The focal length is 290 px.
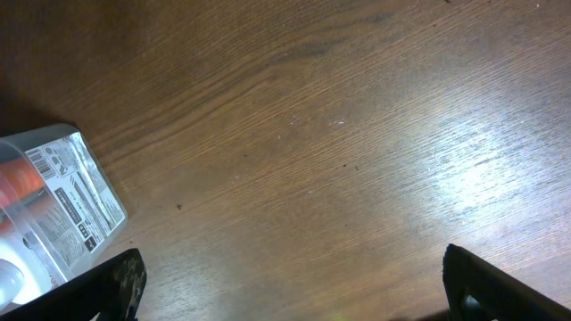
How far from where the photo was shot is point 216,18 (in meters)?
0.227

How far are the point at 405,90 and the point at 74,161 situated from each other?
0.927ft

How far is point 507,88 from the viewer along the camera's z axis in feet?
0.779

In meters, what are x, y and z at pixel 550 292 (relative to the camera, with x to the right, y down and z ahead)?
(0.287, 0.142, 0.308)

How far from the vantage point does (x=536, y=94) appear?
0.783ft

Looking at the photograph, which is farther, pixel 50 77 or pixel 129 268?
pixel 50 77

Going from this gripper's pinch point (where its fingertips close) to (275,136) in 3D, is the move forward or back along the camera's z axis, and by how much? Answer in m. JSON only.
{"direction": "forward", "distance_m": 0.165}

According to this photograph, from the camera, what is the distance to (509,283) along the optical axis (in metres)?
0.069

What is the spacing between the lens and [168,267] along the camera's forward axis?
0.317 metres

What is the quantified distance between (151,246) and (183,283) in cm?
5.8

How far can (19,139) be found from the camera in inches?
8.34

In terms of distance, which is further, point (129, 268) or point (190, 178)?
point (190, 178)

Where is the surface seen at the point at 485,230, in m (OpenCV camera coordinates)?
(0.202, 0.071, 0.285)

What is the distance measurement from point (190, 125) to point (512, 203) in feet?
1.021

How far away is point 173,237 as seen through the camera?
0.302 meters

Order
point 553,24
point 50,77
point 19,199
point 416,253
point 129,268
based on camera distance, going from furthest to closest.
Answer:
point 416,253
point 50,77
point 553,24
point 19,199
point 129,268

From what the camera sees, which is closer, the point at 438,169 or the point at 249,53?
the point at 249,53

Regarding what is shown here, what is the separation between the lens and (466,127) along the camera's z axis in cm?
25.0

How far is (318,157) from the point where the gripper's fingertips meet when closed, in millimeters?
177

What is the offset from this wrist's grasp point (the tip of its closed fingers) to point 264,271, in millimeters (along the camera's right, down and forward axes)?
(-20, 87, 218)

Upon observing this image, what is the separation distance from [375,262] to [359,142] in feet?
0.443

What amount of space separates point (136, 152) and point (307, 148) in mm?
159

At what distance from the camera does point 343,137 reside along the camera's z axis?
0.846 feet

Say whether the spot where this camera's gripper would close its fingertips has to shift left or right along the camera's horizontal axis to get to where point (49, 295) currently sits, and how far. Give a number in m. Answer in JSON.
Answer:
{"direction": "left", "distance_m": 0.052}

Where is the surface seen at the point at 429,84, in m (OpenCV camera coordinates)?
(0.122, -0.062, 0.239)

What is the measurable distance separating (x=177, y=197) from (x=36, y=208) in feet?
0.365

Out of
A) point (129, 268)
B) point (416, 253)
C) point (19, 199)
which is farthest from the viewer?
point (416, 253)
